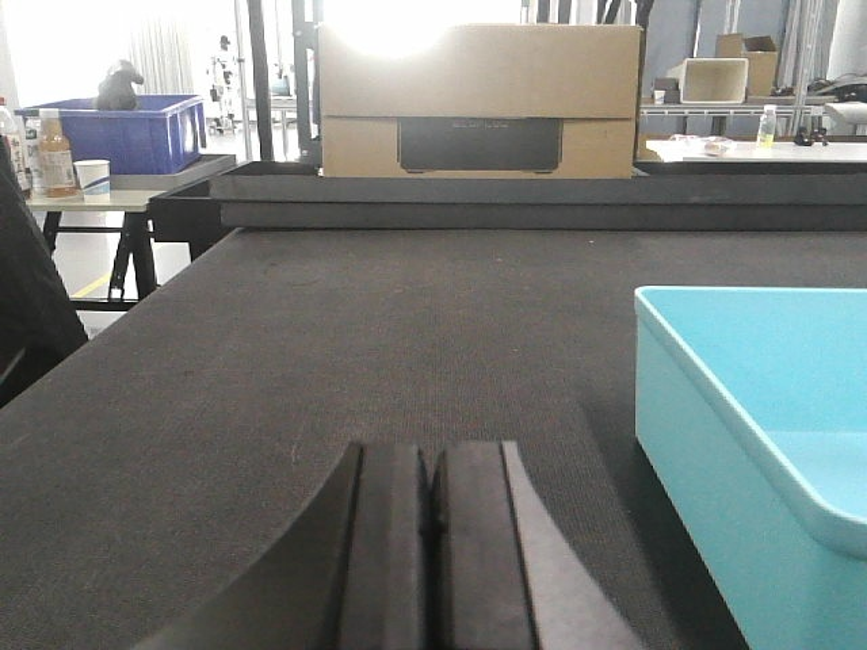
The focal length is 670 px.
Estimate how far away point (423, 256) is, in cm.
87.9
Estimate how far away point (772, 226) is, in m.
1.00
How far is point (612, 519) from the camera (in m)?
0.37
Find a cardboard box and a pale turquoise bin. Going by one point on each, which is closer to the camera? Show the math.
Cardboard box: at (492, 84), depth ≈ 96.7 cm
Pale turquoise bin: at (751, 379), depth ≈ 44.5 cm
Depths: 44.5 < 96.7
Answer: pale turquoise bin
